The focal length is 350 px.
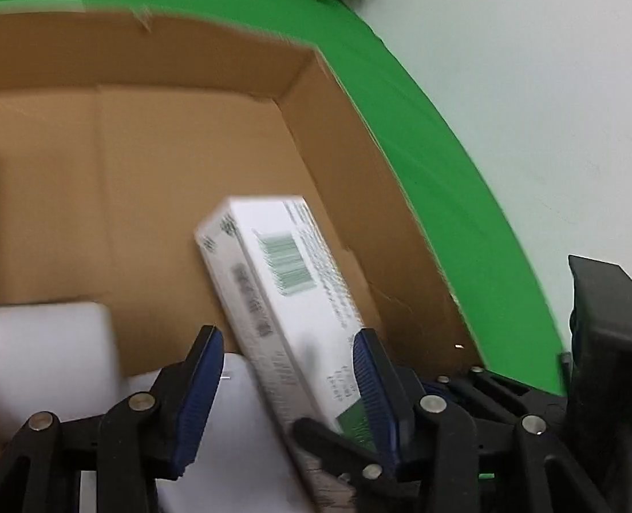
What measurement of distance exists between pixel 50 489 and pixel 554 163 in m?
0.71

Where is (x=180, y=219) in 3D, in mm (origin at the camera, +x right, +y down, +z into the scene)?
(-82, -22, 200)

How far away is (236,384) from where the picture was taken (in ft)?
0.54

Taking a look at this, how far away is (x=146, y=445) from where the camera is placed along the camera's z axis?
0.202ft

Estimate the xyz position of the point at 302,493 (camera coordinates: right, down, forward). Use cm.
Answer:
(-0.5, 12.5, 15.5)

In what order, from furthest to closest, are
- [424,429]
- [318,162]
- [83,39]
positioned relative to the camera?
1. [318,162]
2. [83,39]
3. [424,429]

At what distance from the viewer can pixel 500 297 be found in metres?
0.40

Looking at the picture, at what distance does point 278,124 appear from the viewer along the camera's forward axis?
30.2 centimetres

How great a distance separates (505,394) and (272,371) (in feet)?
0.38

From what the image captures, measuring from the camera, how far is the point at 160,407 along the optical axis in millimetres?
71

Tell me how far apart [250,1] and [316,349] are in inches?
21.58

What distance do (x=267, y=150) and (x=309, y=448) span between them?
0.22m

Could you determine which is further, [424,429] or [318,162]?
[318,162]

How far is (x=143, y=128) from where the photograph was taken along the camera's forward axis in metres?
0.21

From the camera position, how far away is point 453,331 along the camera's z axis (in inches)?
8.68

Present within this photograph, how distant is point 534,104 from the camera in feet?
1.70

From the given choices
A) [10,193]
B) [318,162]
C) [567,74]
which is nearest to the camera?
[10,193]

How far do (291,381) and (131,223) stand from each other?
0.12m

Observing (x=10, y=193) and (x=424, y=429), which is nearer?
(x=424, y=429)

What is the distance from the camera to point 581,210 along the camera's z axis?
48.7cm

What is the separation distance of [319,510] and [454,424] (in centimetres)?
13.3

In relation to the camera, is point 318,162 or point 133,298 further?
point 318,162

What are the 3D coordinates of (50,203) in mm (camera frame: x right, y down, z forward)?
(-148, -28, 153)
